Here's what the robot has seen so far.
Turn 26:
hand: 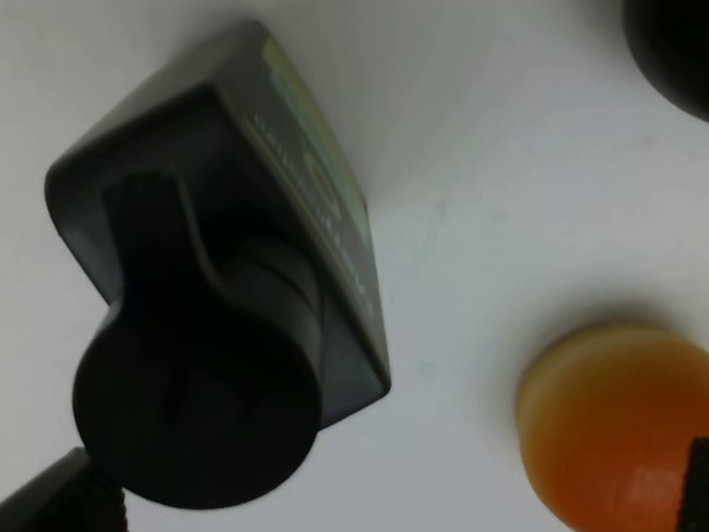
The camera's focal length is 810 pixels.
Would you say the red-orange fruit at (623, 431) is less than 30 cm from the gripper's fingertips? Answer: Yes
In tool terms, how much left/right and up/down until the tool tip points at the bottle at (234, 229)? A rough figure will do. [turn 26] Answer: 3 cm left / 3 cm up
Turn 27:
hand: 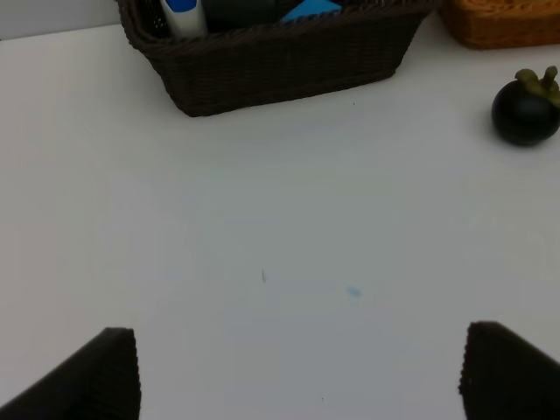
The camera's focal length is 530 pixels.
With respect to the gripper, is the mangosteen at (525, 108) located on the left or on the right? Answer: Right
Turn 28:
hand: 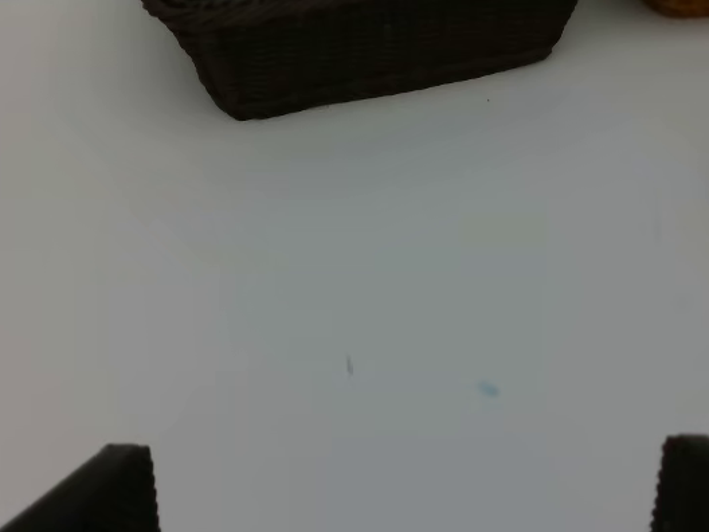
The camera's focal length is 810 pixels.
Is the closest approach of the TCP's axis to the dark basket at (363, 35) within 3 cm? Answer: Yes
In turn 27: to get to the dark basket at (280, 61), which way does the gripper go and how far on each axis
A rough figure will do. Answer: 1 cm left / 1 cm up / 40 cm forward
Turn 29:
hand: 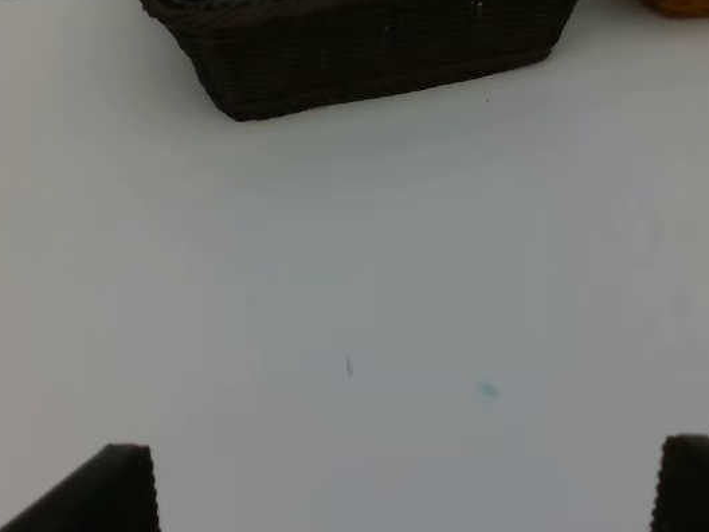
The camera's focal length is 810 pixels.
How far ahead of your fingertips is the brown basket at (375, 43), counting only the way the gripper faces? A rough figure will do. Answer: About 40 cm
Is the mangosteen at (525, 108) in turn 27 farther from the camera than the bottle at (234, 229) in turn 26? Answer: Yes
